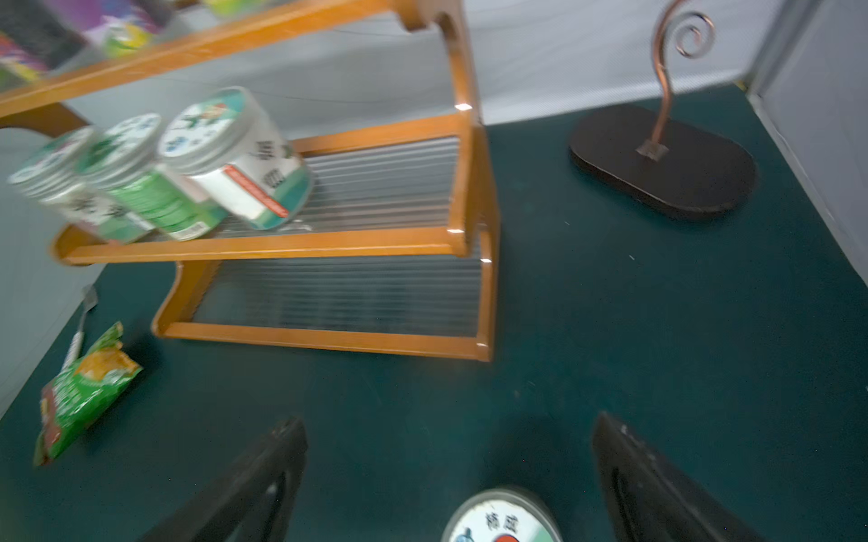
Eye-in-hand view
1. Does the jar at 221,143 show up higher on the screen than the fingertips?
Yes.
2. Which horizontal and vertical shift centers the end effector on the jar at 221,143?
Move 0.171 m left and 0.061 m up to align with the jar at 221,143.
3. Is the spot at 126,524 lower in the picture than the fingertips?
Yes.
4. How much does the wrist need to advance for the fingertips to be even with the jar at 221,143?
0.178 m in the pointing direction.
